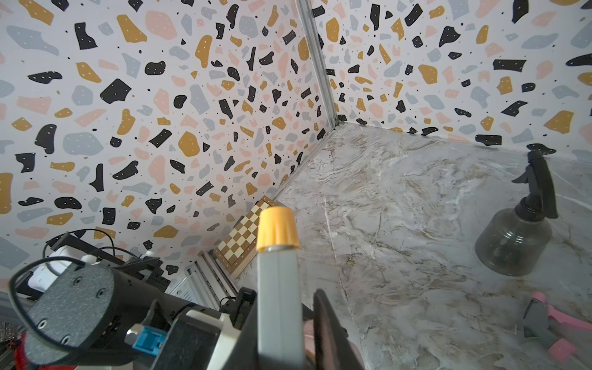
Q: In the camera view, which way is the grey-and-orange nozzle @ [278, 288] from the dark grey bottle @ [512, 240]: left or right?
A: left
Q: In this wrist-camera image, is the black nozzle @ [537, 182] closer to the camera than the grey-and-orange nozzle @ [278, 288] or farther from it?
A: farther
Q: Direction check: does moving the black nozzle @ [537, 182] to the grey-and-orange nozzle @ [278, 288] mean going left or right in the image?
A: left
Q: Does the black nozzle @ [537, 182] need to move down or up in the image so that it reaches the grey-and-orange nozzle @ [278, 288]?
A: down
